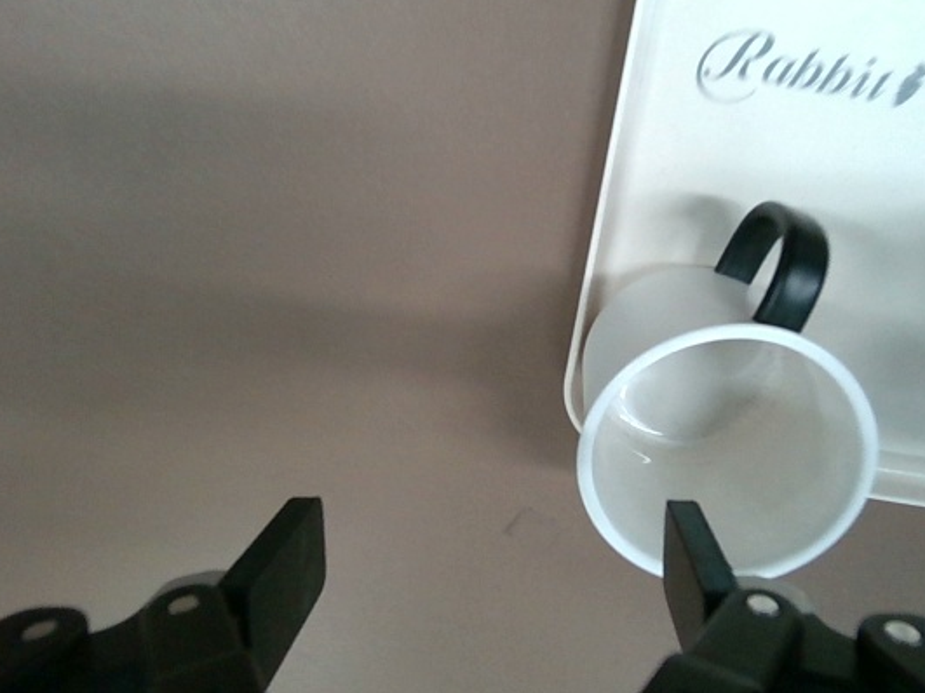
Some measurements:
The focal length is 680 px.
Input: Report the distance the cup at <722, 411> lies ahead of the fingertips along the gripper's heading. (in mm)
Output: roughly 136 mm
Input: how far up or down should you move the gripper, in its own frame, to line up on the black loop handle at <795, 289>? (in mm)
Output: 58 mm up
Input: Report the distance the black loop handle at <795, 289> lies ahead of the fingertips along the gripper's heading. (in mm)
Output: roughly 50 mm
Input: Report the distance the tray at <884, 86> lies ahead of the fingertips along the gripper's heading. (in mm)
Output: roughly 108 mm
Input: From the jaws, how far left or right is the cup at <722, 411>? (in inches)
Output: 3.7 in right
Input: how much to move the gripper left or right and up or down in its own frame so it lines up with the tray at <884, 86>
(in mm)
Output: 145 mm right and 132 mm up
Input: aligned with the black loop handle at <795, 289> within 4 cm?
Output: nope
